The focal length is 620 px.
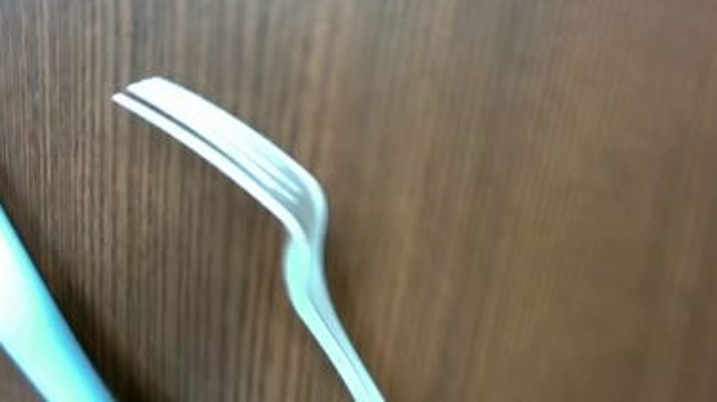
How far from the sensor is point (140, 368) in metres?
0.146

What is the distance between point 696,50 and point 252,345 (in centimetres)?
13.2

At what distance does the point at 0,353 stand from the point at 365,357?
0.087m

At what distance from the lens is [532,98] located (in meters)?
0.153

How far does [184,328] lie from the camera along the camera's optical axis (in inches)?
5.76

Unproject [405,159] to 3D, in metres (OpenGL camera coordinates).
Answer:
(0.011, 0.010, -0.150)

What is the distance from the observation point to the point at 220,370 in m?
0.150

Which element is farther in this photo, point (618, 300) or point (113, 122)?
point (618, 300)

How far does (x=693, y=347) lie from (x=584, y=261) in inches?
1.73

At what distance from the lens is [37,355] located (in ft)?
0.436

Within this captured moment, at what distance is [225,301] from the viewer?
14.7 cm

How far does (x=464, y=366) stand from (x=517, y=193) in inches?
1.85

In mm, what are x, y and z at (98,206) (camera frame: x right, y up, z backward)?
(-59, -1, -139)

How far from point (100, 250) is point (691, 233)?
0.493ft

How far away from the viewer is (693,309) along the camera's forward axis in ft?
0.558

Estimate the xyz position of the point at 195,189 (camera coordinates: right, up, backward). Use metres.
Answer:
(-0.037, 0.002, -0.142)

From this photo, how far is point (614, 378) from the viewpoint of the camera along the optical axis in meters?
0.169

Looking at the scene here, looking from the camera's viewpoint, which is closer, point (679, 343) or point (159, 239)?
point (159, 239)

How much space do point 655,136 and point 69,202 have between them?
14.3cm

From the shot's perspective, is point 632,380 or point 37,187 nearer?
point 37,187

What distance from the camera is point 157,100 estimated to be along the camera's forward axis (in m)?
0.137
